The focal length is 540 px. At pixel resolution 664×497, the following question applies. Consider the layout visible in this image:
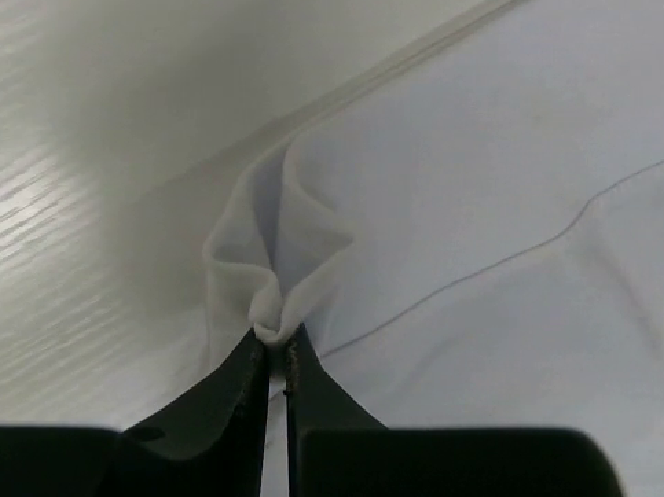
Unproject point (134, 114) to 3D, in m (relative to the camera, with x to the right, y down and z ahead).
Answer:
(-0.049, -0.033, 0.133)

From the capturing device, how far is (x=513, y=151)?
171mm

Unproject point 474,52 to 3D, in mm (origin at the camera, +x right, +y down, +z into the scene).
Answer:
(40, -55, 157)

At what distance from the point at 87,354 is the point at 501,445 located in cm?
14.1

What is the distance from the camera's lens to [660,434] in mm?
238

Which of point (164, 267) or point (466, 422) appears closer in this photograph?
point (164, 267)

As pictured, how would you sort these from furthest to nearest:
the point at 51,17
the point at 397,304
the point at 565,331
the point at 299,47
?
1. the point at 565,331
2. the point at 397,304
3. the point at 299,47
4. the point at 51,17

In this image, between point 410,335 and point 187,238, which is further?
point 410,335

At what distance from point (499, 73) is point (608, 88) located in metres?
0.040

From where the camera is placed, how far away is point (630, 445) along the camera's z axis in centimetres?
23.4

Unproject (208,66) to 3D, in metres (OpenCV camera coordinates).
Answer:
(-0.031, -0.046, 0.136)

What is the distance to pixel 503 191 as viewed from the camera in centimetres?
17.5

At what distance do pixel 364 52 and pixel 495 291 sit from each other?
9.2 cm

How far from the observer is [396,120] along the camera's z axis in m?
0.156

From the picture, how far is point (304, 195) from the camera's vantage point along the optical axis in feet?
0.501

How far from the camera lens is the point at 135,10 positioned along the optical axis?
12.6cm

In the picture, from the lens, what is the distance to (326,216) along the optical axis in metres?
0.156

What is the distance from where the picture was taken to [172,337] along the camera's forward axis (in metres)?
0.155

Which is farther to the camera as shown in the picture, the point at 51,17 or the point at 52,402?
the point at 52,402

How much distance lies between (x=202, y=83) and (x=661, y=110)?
0.147m

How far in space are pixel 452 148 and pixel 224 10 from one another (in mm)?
76

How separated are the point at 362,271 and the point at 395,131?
0.043 metres

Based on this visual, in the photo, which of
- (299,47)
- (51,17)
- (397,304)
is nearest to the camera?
(51,17)
